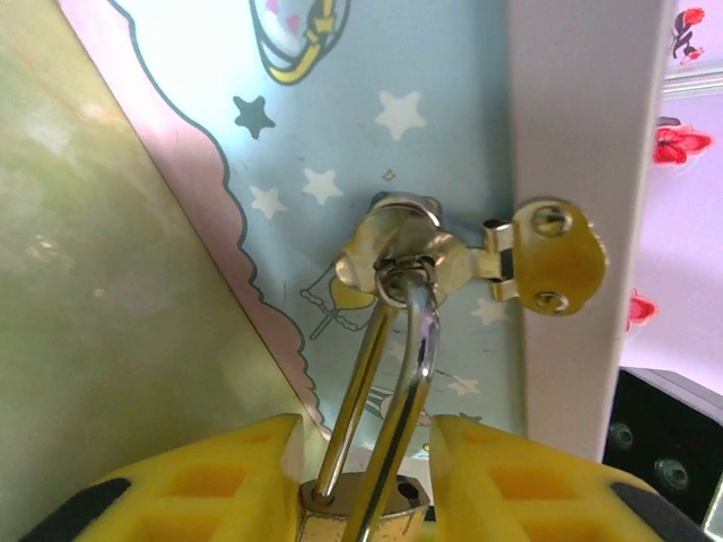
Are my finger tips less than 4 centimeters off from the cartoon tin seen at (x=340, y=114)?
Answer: no
